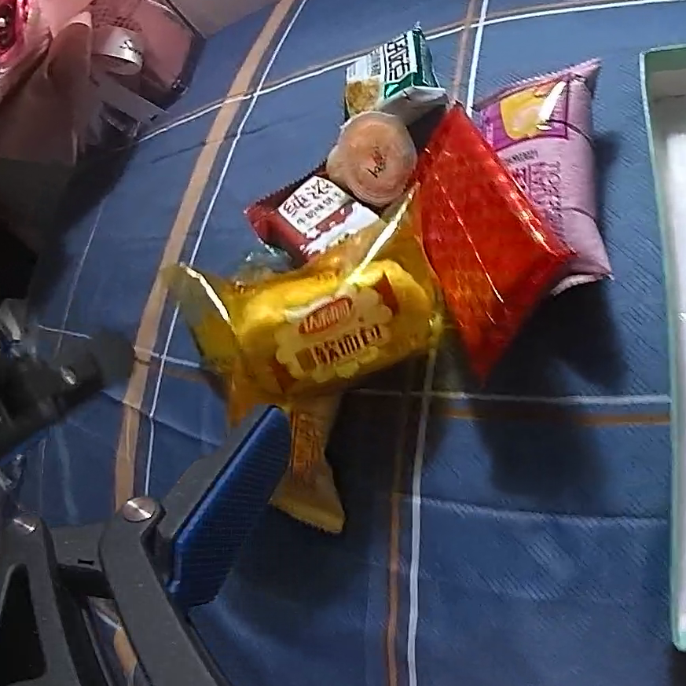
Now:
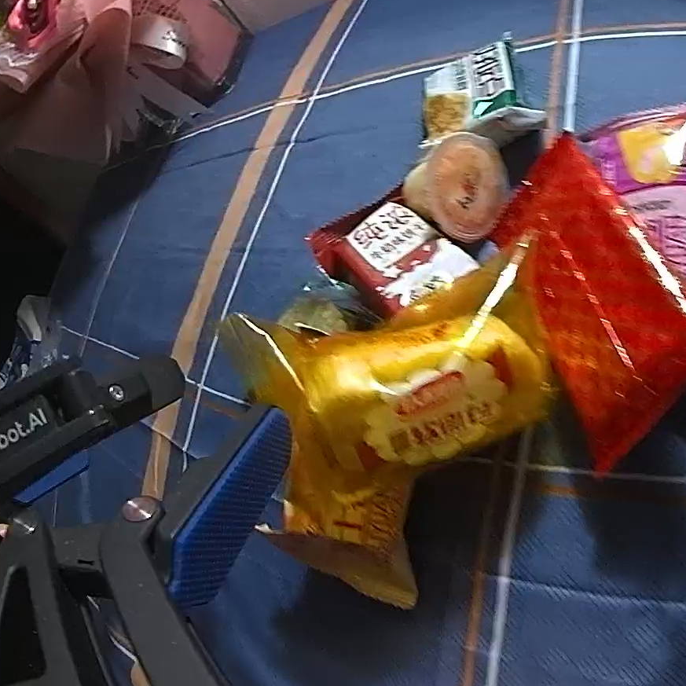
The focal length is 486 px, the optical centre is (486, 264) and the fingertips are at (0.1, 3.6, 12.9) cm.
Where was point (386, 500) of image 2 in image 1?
[308, 425]
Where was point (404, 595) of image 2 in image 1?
[333, 519]
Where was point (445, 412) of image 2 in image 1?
[342, 334]
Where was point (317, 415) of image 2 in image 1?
[239, 340]
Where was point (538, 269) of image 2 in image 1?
[428, 218]
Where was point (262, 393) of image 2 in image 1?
[199, 328]
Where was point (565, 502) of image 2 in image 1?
[463, 423]
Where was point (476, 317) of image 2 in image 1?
[367, 255]
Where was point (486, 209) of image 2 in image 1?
[395, 176]
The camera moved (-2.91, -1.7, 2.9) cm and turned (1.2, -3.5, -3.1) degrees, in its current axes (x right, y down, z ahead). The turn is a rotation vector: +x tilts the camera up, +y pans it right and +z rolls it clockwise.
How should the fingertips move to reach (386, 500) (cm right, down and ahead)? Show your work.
Same point in image 1: (308, 425)
Lens distortion: too large to triangulate
Depth by eye: about 15.1 cm
Right of the camera: about -3.5 cm
Down from the camera: about 8.1 cm
Offset = (right, down, depth) - fingertips = (-3.5, 8.1, 15.1) - (0.1, 3.6, 12.9) = (-3.6, 4.5, 2.2) cm
Would closing now pinch that exact spot? no
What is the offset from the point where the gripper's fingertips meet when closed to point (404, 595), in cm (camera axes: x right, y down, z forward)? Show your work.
Same point in image 1: (333, 519)
Lens distortion: too large to triangulate
Depth by eye: about 15.1 cm
Right of the camera: about -3.1 cm
Down from the camera: about 12.6 cm
Offset = (right, down, depth) - fingertips = (-3.1, 12.6, 15.1) - (0.1, 3.6, 12.9) = (-3.2, 9.0, 2.2) cm
Would closing now pinch that exact spot? no
